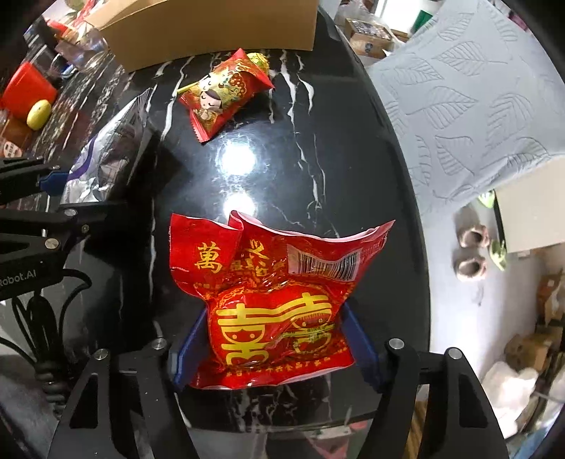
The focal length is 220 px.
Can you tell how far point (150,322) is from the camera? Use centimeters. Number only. 12.1
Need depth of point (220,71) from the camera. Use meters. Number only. 0.113
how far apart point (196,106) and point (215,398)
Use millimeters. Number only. 201
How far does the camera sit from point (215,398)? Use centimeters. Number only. 11.2
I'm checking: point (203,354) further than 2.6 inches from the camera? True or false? true
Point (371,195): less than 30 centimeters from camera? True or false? true
